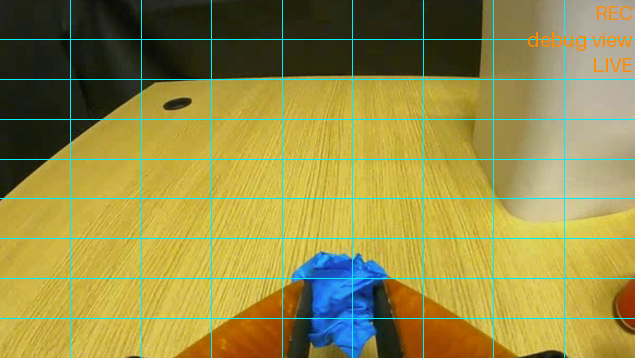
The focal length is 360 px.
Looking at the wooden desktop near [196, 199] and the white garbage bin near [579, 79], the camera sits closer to the white garbage bin.
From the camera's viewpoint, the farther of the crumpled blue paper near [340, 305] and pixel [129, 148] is pixel [129, 148].
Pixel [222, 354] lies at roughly 3.6 inches from the camera.
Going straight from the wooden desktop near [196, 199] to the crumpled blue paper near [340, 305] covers 9.2 inches.
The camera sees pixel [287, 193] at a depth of 13.0 inches.
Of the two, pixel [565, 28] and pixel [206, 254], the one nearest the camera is pixel [565, 28].
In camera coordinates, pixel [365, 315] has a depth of 5.2 inches.
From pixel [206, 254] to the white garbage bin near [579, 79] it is 12.5 inches.
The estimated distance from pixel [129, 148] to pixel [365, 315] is 16.1 inches.
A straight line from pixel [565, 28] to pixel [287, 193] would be 11.1 inches long.
